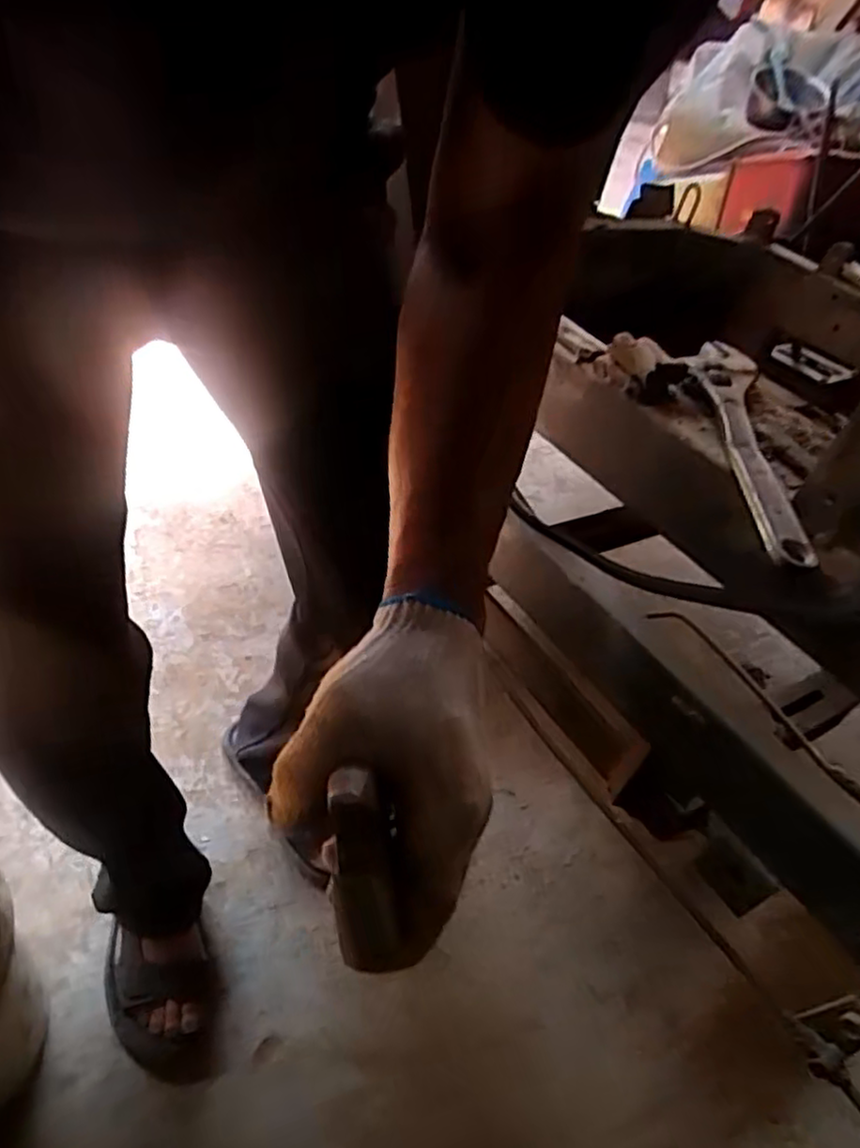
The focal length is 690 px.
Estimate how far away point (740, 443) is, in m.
0.516
